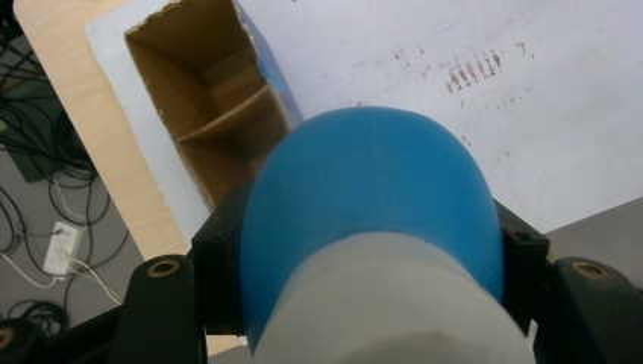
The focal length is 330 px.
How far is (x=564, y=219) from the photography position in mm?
428

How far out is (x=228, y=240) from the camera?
0.258 ft

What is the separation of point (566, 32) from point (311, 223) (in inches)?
19.03

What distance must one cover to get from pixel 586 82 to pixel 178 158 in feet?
1.773

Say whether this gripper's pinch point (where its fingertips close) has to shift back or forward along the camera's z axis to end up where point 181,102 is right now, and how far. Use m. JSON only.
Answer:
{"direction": "forward", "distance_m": 0.214}

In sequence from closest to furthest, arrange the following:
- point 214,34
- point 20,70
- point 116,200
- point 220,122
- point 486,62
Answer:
point 220,122 → point 214,34 → point 486,62 → point 116,200 → point 20,70

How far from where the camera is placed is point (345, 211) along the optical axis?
0.072 metres

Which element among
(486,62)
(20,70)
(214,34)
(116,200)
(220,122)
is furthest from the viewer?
(20,70)

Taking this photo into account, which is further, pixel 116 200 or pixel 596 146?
pixel 116 200

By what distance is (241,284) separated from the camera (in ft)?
0.263

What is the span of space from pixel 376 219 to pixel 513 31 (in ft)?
1.464

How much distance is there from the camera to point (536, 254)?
0.257ft

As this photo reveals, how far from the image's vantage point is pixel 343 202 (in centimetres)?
7.3

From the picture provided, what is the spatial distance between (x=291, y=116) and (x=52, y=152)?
123.3 cm

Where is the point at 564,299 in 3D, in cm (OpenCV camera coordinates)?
(4.8, 2.3, 6.5)

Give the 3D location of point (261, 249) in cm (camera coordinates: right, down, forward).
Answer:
(-1.4, 1.6, 7.8)

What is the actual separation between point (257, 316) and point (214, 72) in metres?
0.414

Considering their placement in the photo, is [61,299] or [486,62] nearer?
[486,62]

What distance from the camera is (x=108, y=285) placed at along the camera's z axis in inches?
49.04

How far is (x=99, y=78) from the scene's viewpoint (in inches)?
18.35

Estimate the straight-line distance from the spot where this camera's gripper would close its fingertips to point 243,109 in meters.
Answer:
0.192

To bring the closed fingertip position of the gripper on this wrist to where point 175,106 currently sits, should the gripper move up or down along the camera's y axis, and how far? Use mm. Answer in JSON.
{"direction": "up", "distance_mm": 79}

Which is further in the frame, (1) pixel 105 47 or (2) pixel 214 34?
(1) pixel 105 47

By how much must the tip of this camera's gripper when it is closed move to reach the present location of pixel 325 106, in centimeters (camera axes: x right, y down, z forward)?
(-0.5, -10.7, 31.8)

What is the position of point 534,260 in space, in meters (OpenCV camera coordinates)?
(0.051, 0.019, 0.078)

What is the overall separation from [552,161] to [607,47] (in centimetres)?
14.7

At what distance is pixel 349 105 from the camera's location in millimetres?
428
